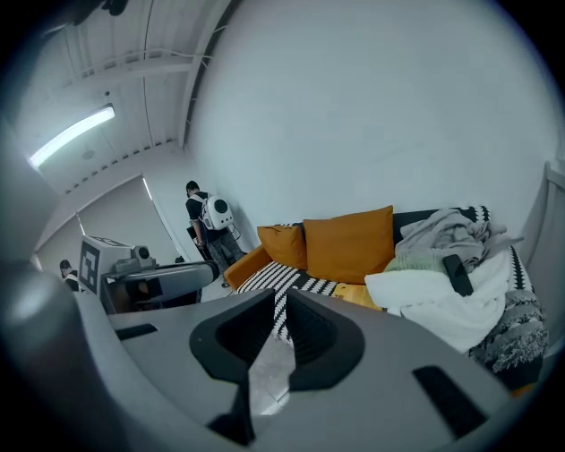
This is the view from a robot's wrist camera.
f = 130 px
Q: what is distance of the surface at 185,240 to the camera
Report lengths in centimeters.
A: 232.9
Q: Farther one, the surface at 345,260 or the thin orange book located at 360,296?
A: surface at 345,260
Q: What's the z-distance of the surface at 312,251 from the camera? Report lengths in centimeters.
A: 79.8
